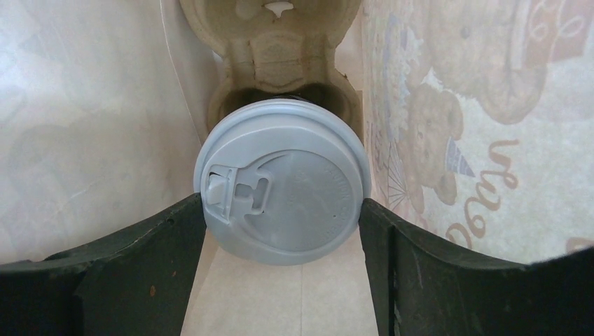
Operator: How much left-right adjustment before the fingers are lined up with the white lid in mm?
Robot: right 1
